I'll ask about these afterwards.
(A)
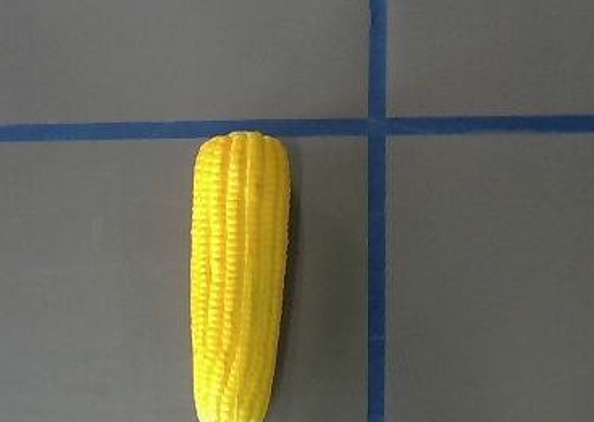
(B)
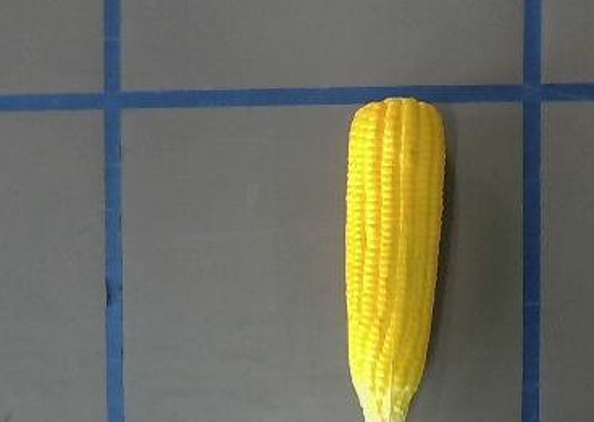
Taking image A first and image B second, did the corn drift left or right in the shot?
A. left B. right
B
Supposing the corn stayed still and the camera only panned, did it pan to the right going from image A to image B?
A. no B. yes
A
